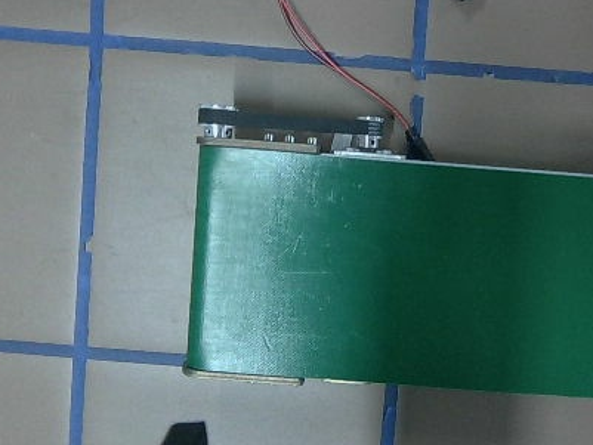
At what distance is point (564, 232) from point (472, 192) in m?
0.067

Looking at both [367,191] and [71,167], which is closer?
[367,191]

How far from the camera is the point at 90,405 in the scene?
56.3cm

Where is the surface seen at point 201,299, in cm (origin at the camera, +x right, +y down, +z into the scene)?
(-6.2, 5.1, 46.4)

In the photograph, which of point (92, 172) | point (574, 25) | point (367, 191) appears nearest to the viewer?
point (367, 191)

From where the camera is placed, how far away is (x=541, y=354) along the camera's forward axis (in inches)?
17.72

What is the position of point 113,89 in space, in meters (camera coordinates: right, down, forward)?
(-0.137, -0.100, 0.525)

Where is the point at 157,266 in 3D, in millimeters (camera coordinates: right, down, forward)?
(-106, 34, 542)

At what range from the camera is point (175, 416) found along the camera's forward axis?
55.8 centimetres

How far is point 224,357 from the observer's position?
46.8cm

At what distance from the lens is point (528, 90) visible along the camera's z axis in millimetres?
499

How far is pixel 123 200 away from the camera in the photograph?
53.7 centimetres

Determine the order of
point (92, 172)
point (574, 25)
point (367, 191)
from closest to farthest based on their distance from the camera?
point (367, 191), point (574, 25), point (92, 172)

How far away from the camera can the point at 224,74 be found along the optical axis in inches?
20.32

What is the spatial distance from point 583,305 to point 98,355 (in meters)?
0.365

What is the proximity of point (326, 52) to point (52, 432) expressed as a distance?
36.6 centimetres

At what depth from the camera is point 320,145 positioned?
0.449 meters

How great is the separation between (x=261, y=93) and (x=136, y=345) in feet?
0.715

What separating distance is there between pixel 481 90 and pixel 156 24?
0.249m

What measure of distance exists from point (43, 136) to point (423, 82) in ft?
0.952

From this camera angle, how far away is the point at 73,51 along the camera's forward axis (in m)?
0.523

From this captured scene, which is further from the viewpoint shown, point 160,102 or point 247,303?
point 160,102

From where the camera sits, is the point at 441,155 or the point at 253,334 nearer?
the point at 253,334
